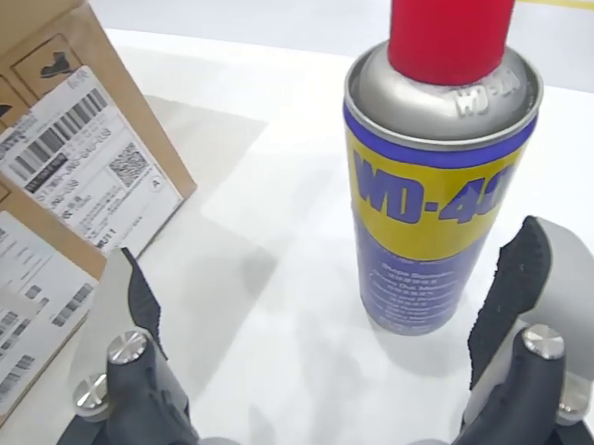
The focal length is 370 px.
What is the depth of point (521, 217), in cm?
26.1
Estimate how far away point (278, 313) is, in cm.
24.7
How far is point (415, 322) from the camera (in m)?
0.209
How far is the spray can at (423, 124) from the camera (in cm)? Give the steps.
Actual size ≈ 6.1 cm
Edges: (343, 93), (519, 161)
Size in the image = √((519 − 343)² + (161 − 93)²) = 189 px
Depth = focal length × actual size ÷ size in the image = 370 × 6.1 ÷ 189 = 11.9 cm
